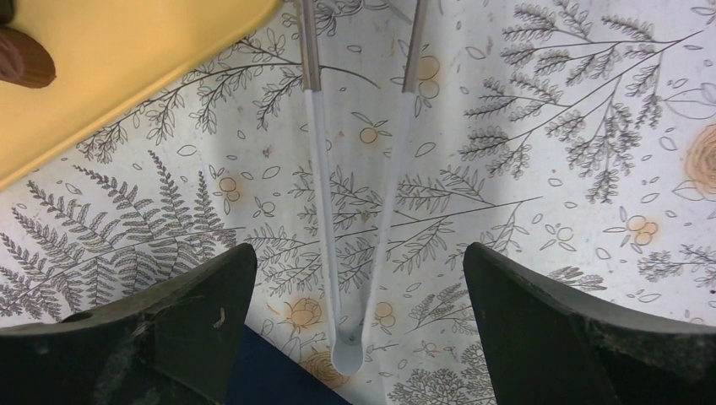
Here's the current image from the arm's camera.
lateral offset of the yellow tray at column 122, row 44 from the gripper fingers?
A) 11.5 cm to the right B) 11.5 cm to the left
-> B
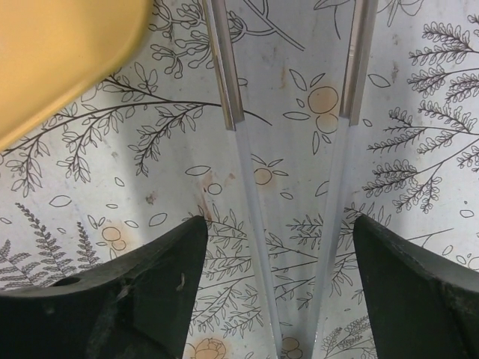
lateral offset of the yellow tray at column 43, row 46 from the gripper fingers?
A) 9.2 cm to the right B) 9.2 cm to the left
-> B
